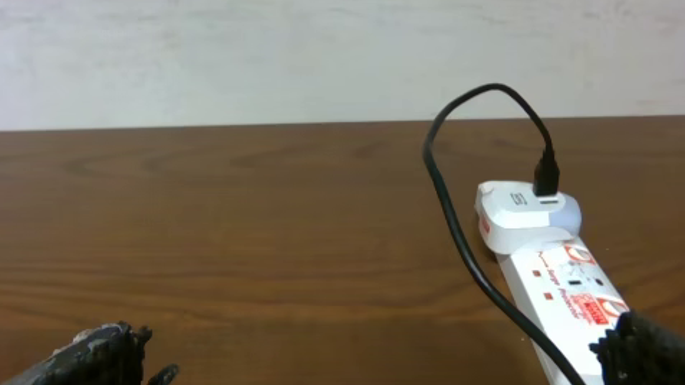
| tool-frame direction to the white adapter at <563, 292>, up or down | down |
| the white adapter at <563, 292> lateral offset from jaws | right by 12.9 centimeters |
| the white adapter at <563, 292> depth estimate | 30.2 centimeters |
